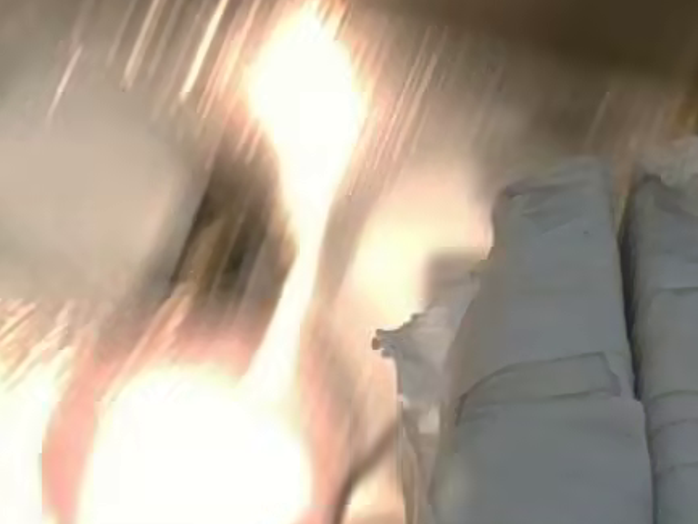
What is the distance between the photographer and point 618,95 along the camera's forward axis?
18.17 inches

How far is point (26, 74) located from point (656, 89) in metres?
0.28

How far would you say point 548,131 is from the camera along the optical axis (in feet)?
1.58

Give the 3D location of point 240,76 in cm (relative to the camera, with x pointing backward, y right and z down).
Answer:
(-48.7, -4.7, -8.4)

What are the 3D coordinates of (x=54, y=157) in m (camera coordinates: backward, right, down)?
(-0.484, -0.127, -0.046)

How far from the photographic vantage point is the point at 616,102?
0.47 metres

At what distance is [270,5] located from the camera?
486 mm

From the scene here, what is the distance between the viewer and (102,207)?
18.92 inches

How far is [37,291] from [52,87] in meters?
0.09

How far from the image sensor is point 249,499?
1.533 ft

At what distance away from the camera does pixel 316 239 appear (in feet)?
1.58

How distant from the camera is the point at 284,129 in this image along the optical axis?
48.6cm

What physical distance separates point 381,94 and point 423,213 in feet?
0.19

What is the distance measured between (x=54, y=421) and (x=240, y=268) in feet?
0.34

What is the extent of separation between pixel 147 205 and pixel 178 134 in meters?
0.04

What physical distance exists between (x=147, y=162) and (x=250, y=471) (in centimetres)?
14.5

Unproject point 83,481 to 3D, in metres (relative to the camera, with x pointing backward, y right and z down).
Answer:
(-0.467, -0.111, 0.094)

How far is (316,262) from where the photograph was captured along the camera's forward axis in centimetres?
48.1
